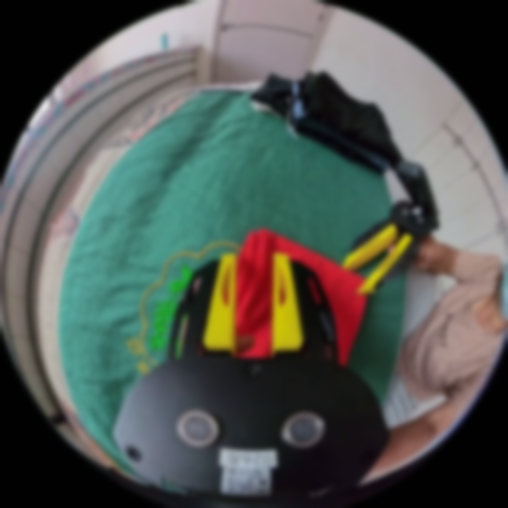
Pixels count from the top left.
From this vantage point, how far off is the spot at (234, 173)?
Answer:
31.6 centimeters.
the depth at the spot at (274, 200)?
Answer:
31.0 centimeters.
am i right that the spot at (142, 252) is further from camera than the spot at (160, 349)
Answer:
Yes.
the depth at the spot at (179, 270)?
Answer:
24.8 centimeters.
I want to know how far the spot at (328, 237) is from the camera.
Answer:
30.8 centimeters.
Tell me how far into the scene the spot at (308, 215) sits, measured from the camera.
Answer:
31.4 centimeters.
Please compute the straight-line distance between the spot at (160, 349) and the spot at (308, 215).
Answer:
40.4 centimeters.
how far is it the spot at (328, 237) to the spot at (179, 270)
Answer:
31.4 centimeters.
